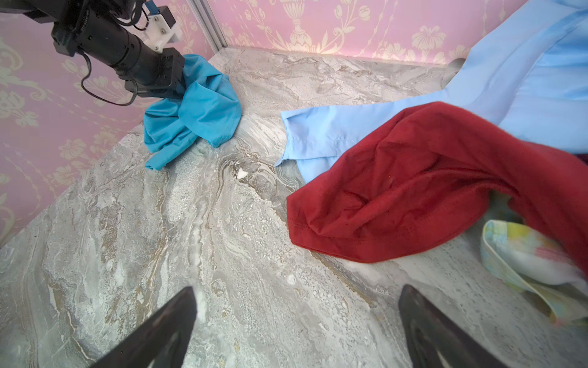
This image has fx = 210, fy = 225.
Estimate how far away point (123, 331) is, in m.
0.26
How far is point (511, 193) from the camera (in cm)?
15.0
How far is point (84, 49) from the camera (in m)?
0.27
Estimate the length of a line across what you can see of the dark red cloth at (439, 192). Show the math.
Physical span ≈ 12.1 cm
Edges: (437, 245), (444, 103)
Apparent span = √((444 − 437)² + (245 − 103)²) = 142 px
